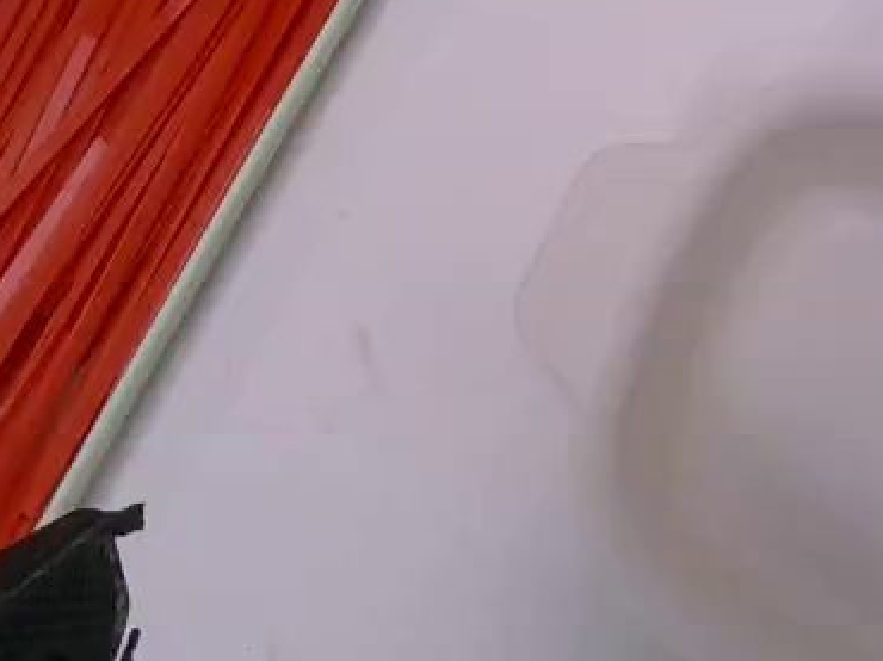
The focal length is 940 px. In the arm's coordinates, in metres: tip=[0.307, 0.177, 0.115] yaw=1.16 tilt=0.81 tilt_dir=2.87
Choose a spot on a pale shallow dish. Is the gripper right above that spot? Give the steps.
Pale shallow dish: at (846, 325)
Going straight down, the gripper lands at: (657, 557)
Error right in the image ≈ 0.048 m
Error up in the image ≈ 0.057 m
Image right, in the arm's axes = (cos(yaw), sin(yaw)) = (cos(1.16), sin(1.16)) = (0.399, 0.917)
Image up, in the arm's axes = (-sin(yaw), cos(yaw)) = (-0.917, 0.399)
Move = error right * image right + error up * image up = 0.048 * (0.399, 0.917) + 0.057 * (-0.917, 0.399) = (-0.033, 0.067) m
Target = tip + move = (0.307, 0.177) + (-0.033, 0.067) = (0.274, 0.244) m
Length of the move = sqrt((-0.033)^2 + 0.067^2) = 0.075 m
Lined up (within 0.02 m)? 0.075 >= 0.02, so no
